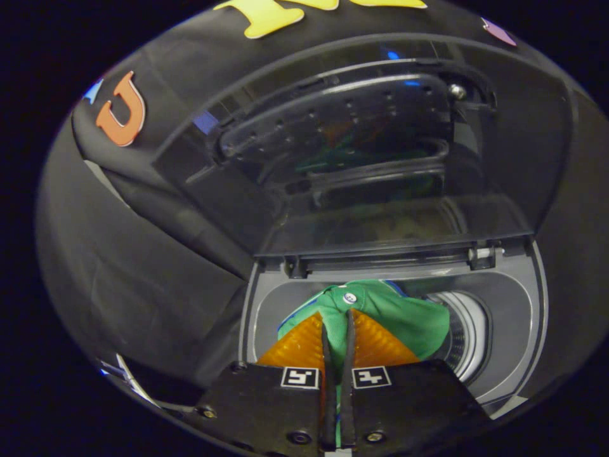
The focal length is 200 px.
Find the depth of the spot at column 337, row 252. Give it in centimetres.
Approximately 23.5 centimetres.
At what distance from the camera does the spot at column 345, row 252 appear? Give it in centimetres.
Roughly 23.1 centimetres from the viewpoint.
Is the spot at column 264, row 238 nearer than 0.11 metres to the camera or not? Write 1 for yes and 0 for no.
0
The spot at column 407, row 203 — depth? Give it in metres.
It's 0.163 metres away.
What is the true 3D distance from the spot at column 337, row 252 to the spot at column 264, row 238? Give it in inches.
Roughly 3.7 inches in a straight line.
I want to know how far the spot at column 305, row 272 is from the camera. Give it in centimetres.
Depth: 25.4 centimetres.
